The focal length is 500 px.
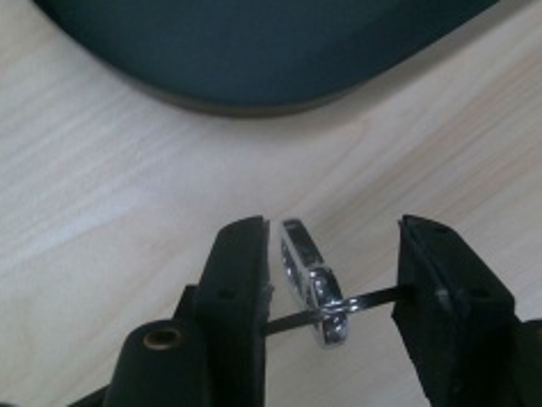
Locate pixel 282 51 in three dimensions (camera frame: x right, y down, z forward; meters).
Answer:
(0.004, -0.052, 0.174)

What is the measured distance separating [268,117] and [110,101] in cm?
5.4

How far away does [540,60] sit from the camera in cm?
18.1

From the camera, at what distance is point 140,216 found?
0.568ft

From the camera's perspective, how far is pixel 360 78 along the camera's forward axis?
0.17 m

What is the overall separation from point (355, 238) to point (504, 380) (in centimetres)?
10.6

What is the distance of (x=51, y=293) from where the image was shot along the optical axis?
17.2 centimetres

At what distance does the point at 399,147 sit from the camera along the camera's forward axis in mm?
179

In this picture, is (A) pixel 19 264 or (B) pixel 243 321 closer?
(B) pixel 243 321

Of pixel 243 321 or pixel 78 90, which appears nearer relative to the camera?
pixel 243 321

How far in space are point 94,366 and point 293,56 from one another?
12.9 cm

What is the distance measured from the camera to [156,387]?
61 millimetres

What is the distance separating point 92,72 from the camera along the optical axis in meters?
0.17

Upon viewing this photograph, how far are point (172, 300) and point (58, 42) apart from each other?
95mm

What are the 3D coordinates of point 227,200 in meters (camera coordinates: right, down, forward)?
(-0.015, -0.001, 0.175)

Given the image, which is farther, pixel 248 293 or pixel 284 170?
pixel 284 170

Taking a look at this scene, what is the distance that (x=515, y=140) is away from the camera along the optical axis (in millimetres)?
182

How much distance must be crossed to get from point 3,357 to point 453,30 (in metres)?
0.19

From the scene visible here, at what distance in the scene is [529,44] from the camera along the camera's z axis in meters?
0.18

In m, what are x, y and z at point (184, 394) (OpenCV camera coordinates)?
(-0.011, 0.023, 0.060)

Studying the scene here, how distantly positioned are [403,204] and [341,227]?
0.02 m
